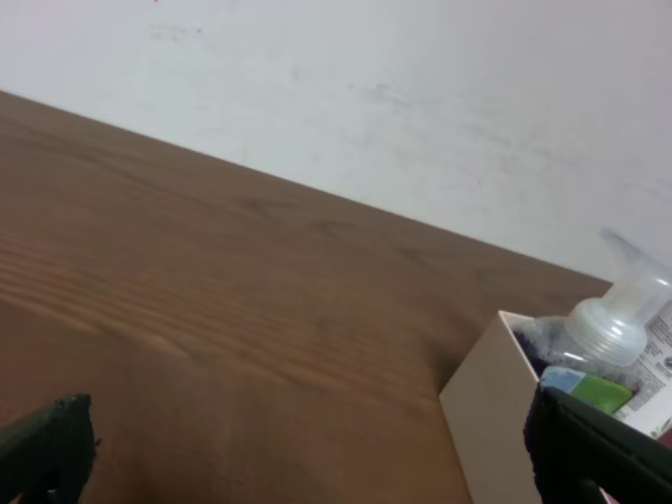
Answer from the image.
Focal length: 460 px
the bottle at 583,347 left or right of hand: right
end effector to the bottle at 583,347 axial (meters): 0.146
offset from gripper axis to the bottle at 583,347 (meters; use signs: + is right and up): 0.168, -0.097
